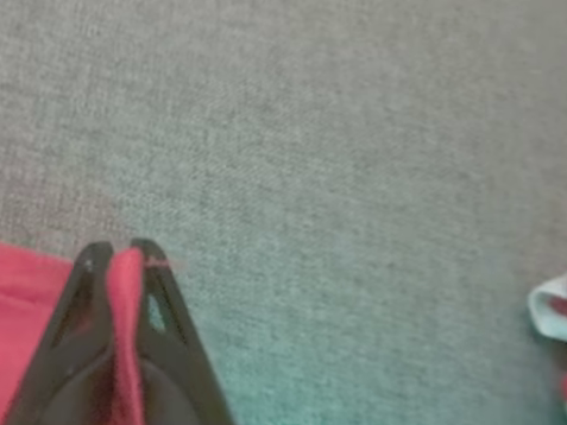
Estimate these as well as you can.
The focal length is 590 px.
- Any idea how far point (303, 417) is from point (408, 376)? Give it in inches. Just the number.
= 1.0
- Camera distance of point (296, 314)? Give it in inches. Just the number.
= 4.6
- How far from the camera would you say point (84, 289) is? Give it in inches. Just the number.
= 3.3
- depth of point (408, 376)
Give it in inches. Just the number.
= 4.8
